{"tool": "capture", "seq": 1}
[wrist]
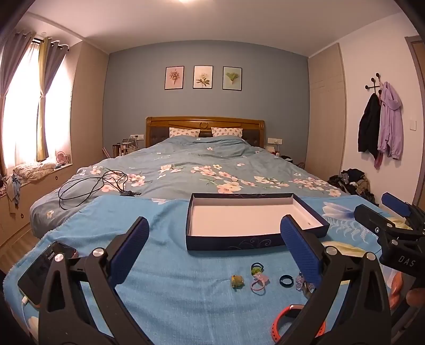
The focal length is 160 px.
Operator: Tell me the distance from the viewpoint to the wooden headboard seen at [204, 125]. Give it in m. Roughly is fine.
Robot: 2.3
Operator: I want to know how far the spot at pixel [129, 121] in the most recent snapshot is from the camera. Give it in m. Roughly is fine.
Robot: 2.3
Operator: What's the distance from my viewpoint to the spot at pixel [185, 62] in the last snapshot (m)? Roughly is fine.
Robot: 2.1
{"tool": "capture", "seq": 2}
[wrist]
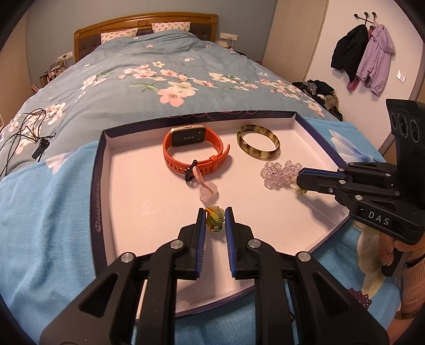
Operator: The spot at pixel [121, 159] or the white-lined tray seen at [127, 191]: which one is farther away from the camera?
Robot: spot at pixel [121, 159]
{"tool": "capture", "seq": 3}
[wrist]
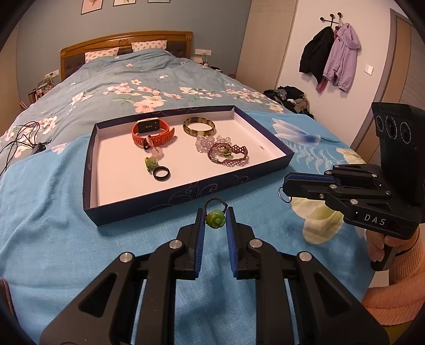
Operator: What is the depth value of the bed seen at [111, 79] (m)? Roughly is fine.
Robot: 0.7
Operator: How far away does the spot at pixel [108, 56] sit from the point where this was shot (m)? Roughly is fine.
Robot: 1.2
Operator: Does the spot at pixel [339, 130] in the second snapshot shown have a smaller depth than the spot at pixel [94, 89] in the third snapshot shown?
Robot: yes
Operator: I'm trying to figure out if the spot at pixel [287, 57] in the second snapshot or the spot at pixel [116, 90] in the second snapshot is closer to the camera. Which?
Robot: spot at pixel [116, 90] in the second snapshot
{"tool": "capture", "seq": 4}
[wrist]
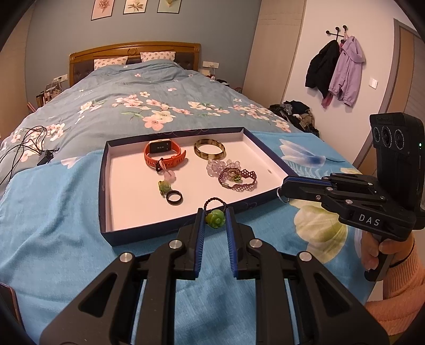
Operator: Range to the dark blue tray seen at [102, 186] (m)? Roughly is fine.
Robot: 0.2
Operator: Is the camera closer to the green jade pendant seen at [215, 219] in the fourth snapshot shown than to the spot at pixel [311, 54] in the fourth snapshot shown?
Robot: yes
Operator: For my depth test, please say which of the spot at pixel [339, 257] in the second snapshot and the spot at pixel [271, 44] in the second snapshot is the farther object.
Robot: spot at pixel [271, 44] in the second snapshot
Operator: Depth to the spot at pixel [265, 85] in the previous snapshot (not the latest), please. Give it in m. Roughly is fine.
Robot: 1.9
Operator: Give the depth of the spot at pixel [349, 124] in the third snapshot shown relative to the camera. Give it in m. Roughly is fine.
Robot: 1.1
